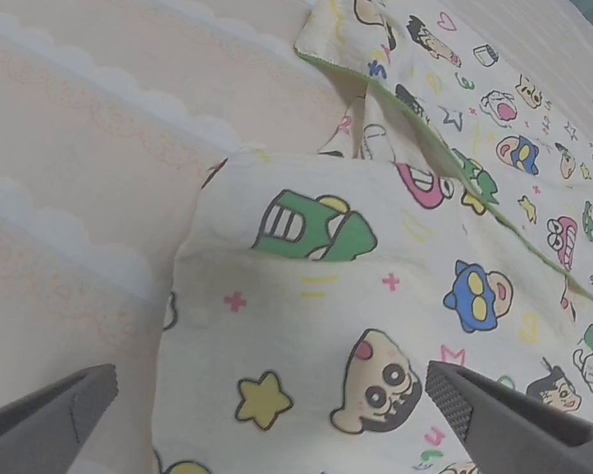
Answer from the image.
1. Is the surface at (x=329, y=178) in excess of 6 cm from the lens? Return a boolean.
True
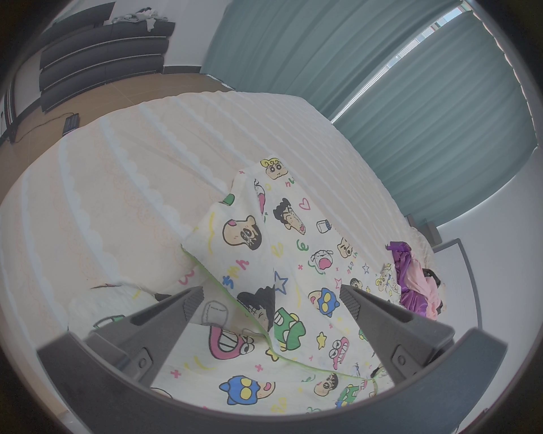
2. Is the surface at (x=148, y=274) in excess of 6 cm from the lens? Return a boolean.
True
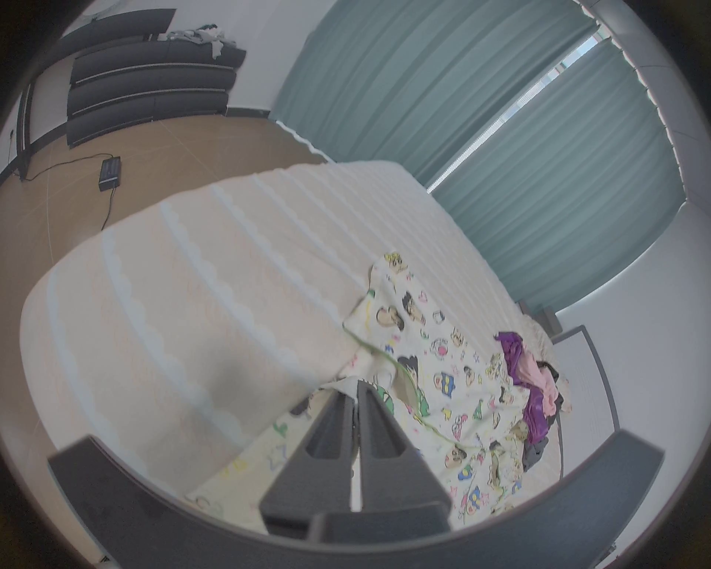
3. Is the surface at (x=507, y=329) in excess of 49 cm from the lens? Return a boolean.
True
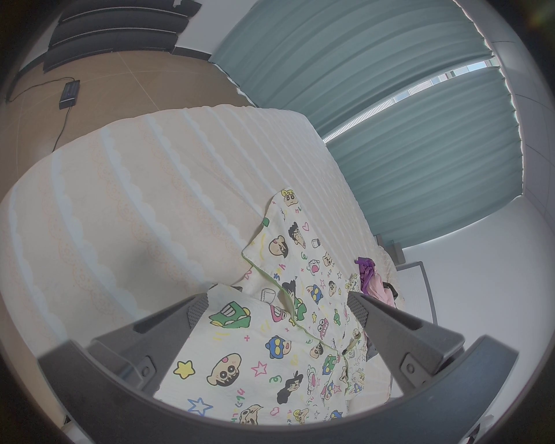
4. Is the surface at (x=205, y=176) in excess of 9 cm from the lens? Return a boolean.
True
